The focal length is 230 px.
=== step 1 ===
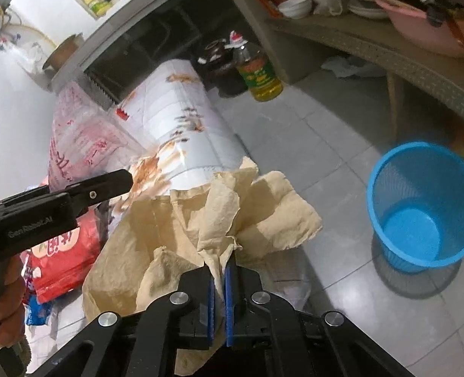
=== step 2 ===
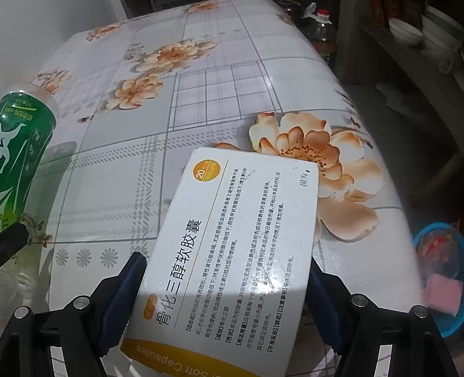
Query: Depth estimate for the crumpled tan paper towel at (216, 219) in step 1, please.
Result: approx. 11.6 cm
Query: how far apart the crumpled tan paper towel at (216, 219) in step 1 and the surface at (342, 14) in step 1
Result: approx. 76.3 cm
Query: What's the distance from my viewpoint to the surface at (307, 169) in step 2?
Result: approx. 11.7 cm
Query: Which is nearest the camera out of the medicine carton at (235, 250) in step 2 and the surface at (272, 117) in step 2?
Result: the medicine carton at (235, 250) in step 2
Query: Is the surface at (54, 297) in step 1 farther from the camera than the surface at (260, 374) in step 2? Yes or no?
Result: yes
